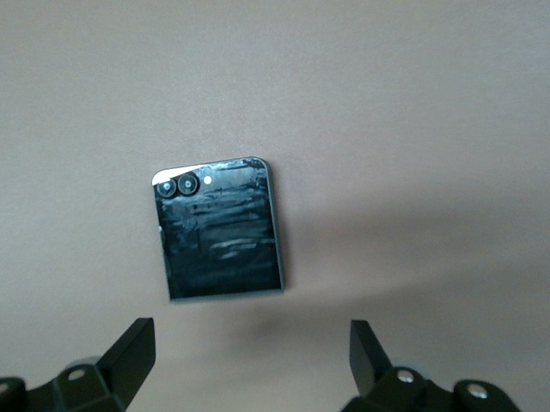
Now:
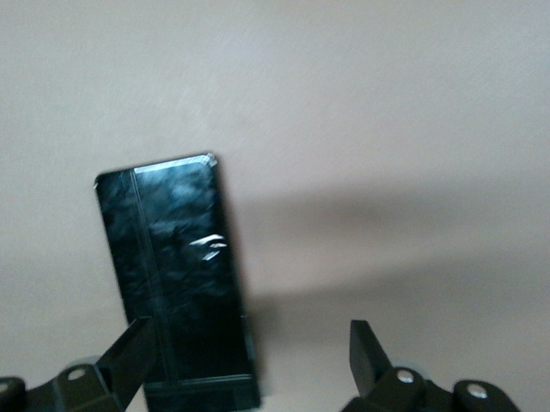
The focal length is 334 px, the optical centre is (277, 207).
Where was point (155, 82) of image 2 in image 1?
[235, 46]
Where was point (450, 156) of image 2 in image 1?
[529, 72]
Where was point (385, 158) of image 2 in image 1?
[460, 83]
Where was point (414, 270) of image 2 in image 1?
[505, 191]
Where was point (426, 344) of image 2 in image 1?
[527, 267]
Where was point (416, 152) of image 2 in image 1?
[492, 73]
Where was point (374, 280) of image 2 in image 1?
[463, 206]
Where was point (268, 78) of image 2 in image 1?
[338, 25]
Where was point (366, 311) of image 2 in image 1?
[459, 238]
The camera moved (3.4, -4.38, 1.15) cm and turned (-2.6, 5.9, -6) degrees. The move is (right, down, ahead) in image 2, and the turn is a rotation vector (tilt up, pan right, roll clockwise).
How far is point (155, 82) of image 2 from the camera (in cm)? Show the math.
Same point in image 1: (235, 46)
Lens distortion: small
Without the rotation = (235, 46) rotated by (2.6, -5.9, 6) degrees = (217, 19)
Shift in y = 19 - 82 = -63 px
Pixels from centre = 19 - 207 = -188 px
Depth = (focal length * move down - pixels from centre * move ahead) / shift = (334 * (-4.38) - (-188) * 1.15) / (-63) = (-1462.92 - (-216.2)) / (-63) = -1246.72 / (-63) = 19.8 cm
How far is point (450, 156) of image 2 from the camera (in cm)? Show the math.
Same point in image 1: (529, 72)
Lens distortion: small
Without the rotation = (529, 72) rotated by (2.6, -5.9, 6) degrees = (495, 88)
Shift in y = 88 - 156 = -68 px
Pixels from centre = 88 - 207 = -119 px
Depth = (focal length * move down - pixels from centre * move ahead) / shift = (334 * (-4.38) - (-119) * 1.15) / (-68) = (-1462.92 - (-136.85)) / (-68) = -1326.07 / (-68) = 19.5 cm
